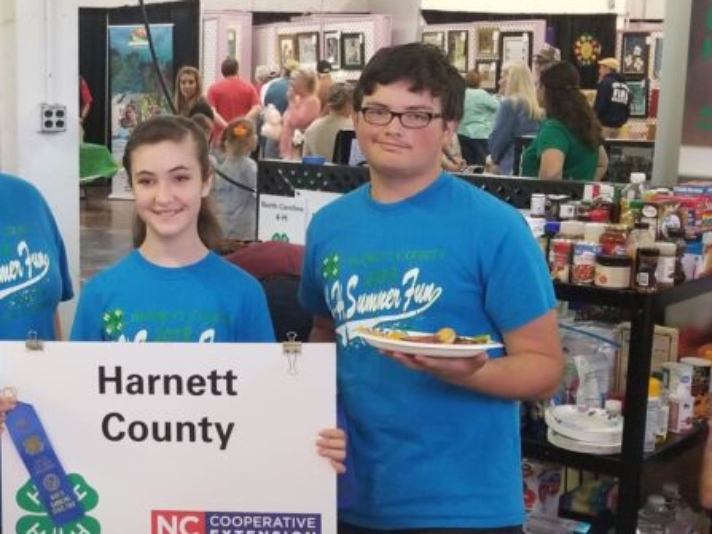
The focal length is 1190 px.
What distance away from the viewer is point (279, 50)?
53.6ft

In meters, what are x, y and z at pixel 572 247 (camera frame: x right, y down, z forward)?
(0.62, -0.05, 3.58)

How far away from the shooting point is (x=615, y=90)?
10.7m

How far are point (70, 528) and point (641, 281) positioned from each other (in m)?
1.94

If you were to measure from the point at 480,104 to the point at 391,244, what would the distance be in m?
10.1

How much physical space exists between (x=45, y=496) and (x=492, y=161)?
7156mm

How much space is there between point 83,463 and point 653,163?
133 inches

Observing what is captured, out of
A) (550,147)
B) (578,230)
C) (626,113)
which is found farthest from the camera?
(626,113)

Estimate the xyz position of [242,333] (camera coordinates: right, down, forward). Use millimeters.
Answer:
(-220, 130, 2321)

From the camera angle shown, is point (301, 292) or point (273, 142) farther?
point (273, 142)

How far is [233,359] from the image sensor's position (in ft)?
7.06

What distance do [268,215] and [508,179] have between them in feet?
3.19

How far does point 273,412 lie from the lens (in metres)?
2.18

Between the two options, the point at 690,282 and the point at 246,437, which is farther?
the point at 690,282

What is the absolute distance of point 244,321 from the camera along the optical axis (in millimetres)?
2318

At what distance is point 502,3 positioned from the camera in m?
17.9

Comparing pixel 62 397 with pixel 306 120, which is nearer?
pixel 62 397

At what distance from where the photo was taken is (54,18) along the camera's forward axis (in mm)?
4039

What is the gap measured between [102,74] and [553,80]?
9592mm

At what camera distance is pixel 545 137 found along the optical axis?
662 centimetres

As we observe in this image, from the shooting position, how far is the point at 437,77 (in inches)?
86.2

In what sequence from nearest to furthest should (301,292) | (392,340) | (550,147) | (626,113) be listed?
(392,340) → (301,292) → (550,147) → (626,113)

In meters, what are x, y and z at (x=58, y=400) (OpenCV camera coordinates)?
(-0.55, 0.25, 2.14)
